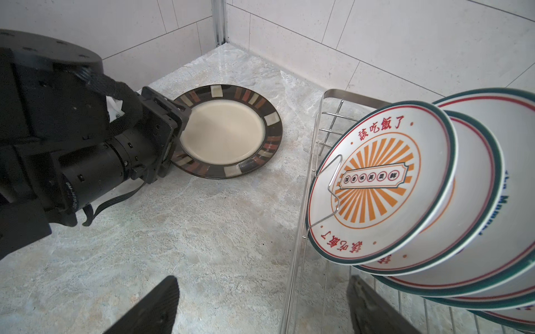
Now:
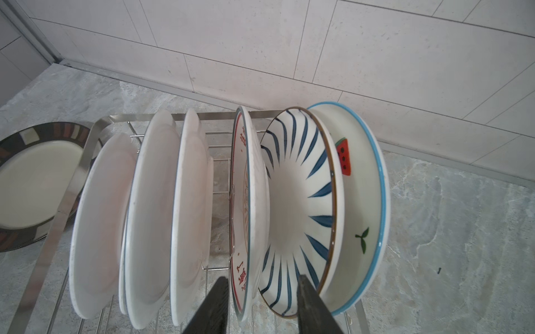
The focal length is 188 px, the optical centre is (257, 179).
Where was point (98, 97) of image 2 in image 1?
[262, 78]
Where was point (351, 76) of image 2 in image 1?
out of view
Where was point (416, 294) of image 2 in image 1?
out of view
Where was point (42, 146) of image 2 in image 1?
[224, 102]
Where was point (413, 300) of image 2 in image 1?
out of view
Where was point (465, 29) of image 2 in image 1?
out of view
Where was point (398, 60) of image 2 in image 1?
out of view
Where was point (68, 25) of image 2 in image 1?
[258, 15]
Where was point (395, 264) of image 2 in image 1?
out of view
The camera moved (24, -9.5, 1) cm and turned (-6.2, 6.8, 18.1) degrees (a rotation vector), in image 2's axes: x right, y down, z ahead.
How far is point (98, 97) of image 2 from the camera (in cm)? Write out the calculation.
Match in image 1: (262, 78)
Lens distortion: small, but non-square pixels can throw off triangulation
Estimated depth ≈ 43.2 cm
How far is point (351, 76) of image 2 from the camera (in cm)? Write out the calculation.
Match in image 1: out of view, so can't triangulate
Estimated depth ≈ 33.5 cm
